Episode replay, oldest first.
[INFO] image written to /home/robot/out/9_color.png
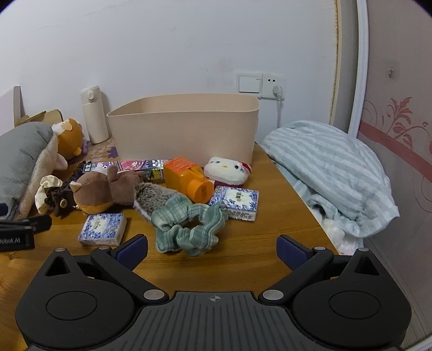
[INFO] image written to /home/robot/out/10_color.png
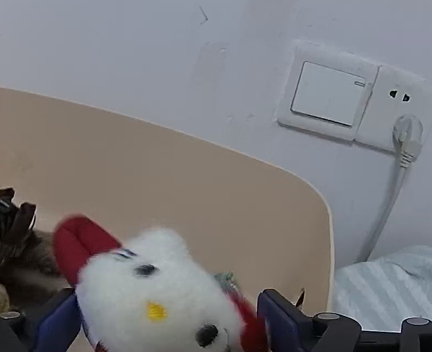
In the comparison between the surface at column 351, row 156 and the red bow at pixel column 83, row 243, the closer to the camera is the red bow at pixel column 83, row 243.
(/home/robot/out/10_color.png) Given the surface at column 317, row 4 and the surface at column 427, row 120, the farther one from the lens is the surface at column 427, row 120.
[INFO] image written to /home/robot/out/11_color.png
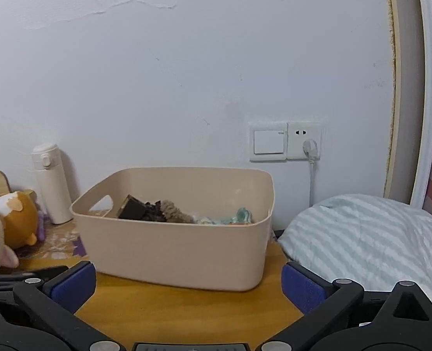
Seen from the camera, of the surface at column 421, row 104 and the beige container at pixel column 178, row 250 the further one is the surface at column 421, row 104.
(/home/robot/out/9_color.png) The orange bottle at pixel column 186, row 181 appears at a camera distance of 28 cm.
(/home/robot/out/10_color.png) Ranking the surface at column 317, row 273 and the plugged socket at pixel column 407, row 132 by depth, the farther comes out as the plugged socket at pixel column 407, row 132.
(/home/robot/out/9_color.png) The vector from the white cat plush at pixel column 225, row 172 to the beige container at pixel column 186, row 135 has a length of 9 cm.
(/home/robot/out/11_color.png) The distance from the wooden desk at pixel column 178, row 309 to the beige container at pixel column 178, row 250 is 8 cm.
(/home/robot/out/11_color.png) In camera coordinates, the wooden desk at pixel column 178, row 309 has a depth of 35 cm.
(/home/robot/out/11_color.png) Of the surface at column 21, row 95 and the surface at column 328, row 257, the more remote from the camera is the surface at column 21, row 95.
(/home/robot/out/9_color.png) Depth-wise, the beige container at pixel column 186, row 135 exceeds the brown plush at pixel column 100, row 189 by 8 cm.
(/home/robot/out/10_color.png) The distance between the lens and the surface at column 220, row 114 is 41 cm.
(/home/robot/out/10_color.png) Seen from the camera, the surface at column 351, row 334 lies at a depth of 9 cm.
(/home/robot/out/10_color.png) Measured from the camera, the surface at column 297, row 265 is 26 cm away.
